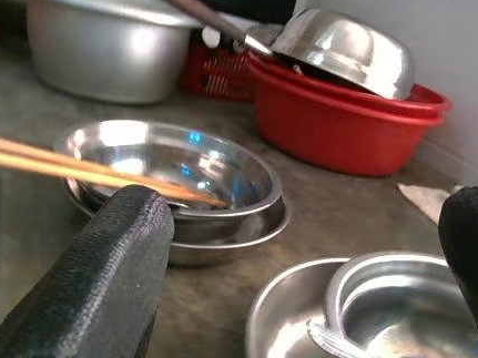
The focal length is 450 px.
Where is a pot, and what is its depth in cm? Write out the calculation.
Location: (103, 39)
Endpoints: (27, 29), (187, 53)
Apparent span = √((187 − 27)² + (53 − 29)²) = 162 px
Actual span ≈ 19.1 cm
Depth = focal length × actual span / apparent span = 450 × 19.1 / 162 = 53.1 cm
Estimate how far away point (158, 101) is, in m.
0.60
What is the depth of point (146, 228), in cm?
8.1
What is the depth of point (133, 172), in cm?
34.5
